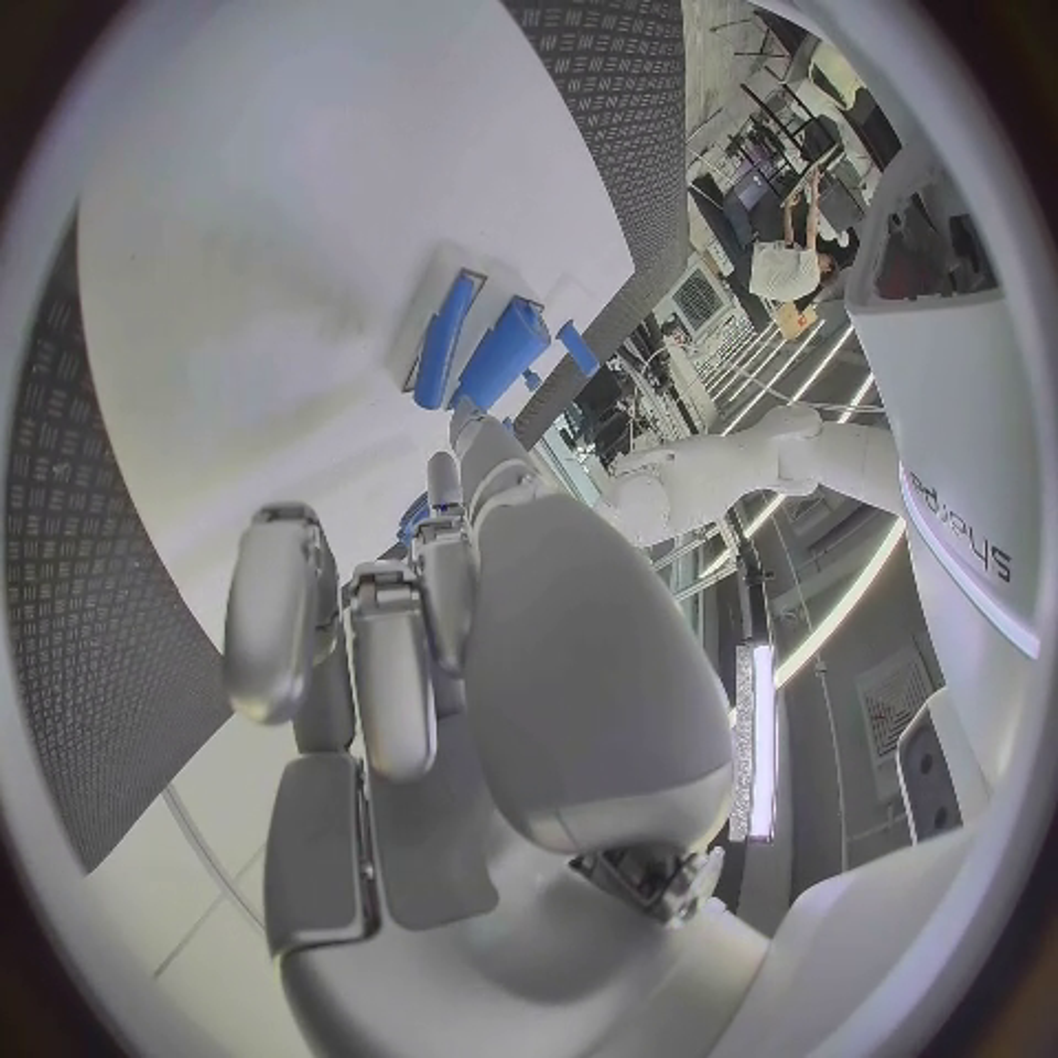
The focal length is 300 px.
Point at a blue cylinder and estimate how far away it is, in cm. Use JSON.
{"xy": [519, 336], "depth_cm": 13.3}
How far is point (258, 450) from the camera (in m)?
0.09
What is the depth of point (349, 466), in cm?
16.0
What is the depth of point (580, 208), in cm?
12.9
